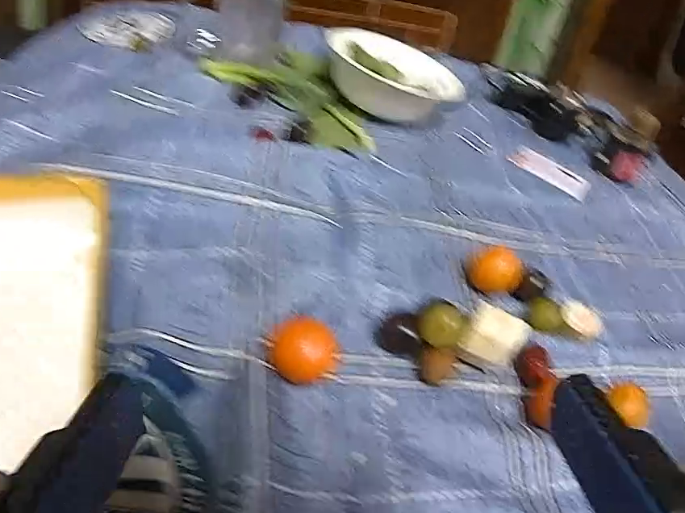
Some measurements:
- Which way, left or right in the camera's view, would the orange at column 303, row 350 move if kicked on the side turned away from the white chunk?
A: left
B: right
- B: right
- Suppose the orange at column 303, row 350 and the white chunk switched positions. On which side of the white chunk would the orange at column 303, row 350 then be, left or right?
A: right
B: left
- A: right
